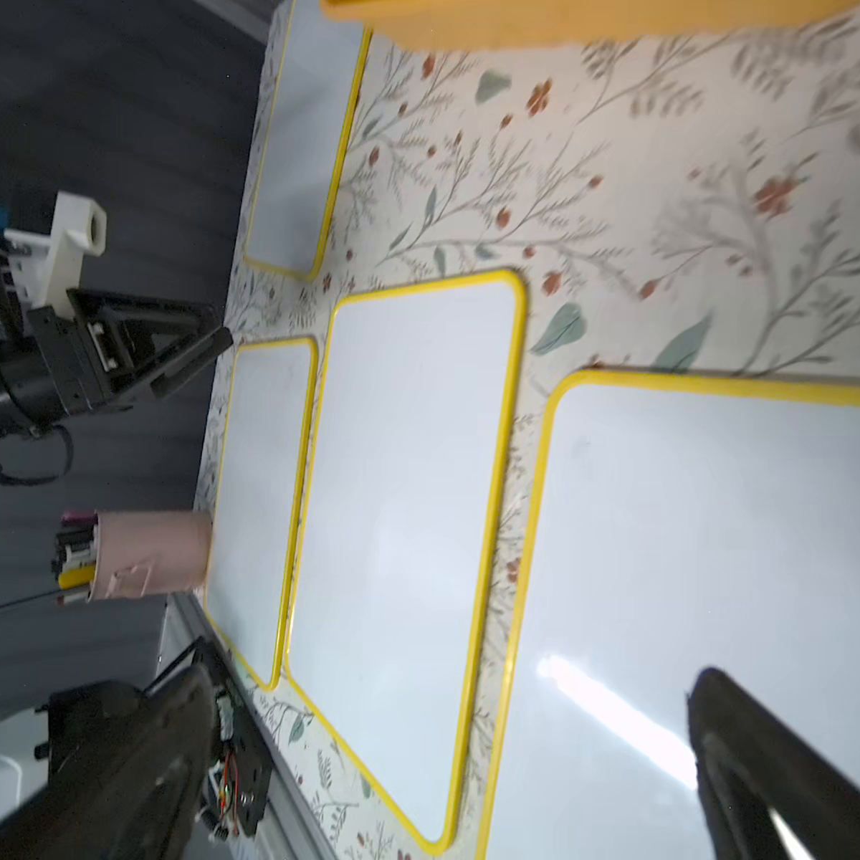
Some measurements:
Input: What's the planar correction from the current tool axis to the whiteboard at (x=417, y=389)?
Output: Shift 2.8 cm left and 3.6 cm down.
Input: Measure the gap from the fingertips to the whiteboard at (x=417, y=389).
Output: The gap is 23.5 cm.
